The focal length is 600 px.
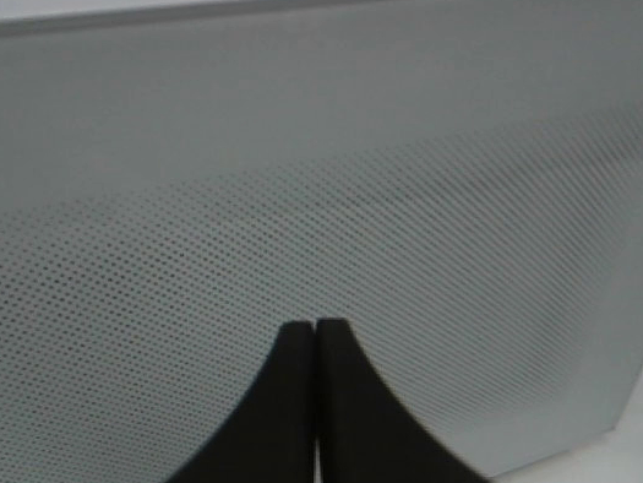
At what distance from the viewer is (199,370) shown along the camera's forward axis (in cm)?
22.7

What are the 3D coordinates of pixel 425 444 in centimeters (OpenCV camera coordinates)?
(1.3, 2.6, 7.8)

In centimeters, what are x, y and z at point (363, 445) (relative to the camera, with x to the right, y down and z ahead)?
(0.5, 2.6, 7.7)

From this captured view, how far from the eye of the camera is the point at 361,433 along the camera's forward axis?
0.08 metres

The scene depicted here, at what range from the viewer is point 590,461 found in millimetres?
332

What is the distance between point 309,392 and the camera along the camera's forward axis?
0.09 m

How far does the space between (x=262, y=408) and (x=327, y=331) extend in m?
0.03

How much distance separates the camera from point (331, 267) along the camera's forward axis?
8.84 inches

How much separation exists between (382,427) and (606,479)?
29.6 cm

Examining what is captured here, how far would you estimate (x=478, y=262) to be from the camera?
0.25 m

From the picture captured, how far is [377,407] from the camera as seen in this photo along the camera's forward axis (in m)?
0.09

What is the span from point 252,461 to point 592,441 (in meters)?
0.32

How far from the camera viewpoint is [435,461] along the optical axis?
0.07 metres

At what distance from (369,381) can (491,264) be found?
0.562 ft

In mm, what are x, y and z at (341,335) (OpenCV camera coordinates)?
(4, 17, 111)

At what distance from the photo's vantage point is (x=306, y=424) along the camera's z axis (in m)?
0.09
